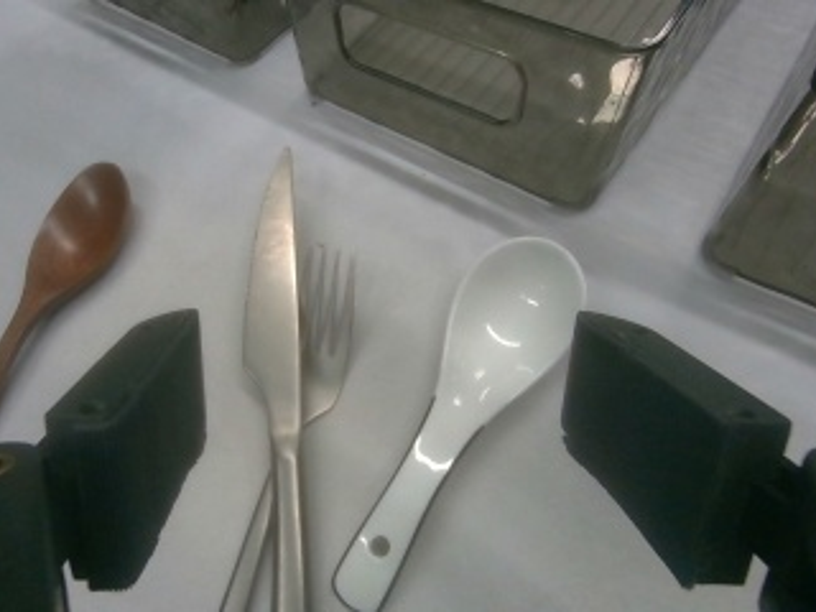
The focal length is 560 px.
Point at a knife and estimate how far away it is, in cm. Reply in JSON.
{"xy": [271, 314], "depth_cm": 20.4}
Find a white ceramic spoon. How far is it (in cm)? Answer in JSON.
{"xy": [518, 299], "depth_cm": 20.4}
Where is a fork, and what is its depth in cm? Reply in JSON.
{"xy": [327, 294], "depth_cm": 22.3}
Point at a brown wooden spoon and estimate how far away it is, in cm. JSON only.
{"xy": [85, 225], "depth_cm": 23.9}
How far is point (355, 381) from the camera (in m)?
0.20
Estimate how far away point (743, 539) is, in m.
0.07
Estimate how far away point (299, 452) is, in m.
0.18
